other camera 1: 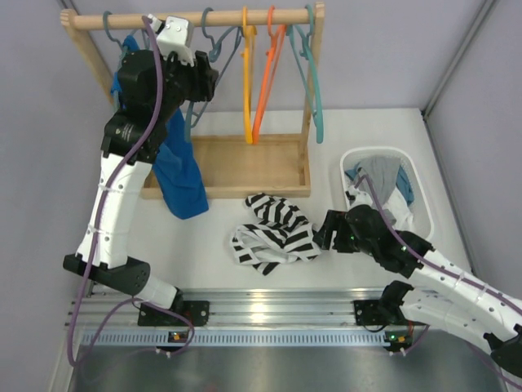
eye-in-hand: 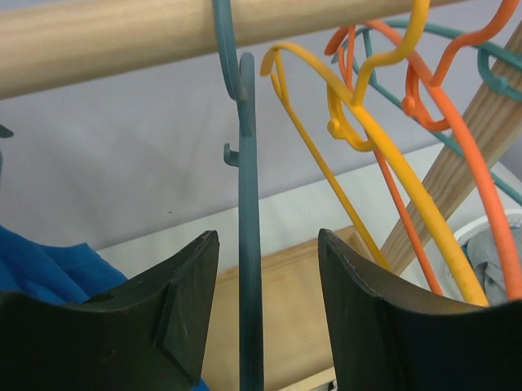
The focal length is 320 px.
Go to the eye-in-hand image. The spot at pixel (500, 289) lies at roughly 56.0 cm from the camera.
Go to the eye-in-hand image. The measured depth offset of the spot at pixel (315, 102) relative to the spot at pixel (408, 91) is 36.9 cm.
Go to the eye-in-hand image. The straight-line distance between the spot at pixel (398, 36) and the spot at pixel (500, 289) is 53.0 cm.
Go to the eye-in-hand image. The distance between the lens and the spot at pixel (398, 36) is 24.8 cm.
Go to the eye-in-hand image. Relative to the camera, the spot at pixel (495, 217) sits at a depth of 17.1 cm.
